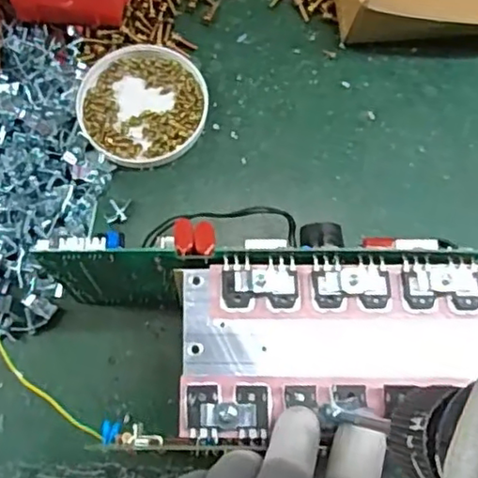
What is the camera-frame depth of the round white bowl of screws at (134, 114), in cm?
48.3
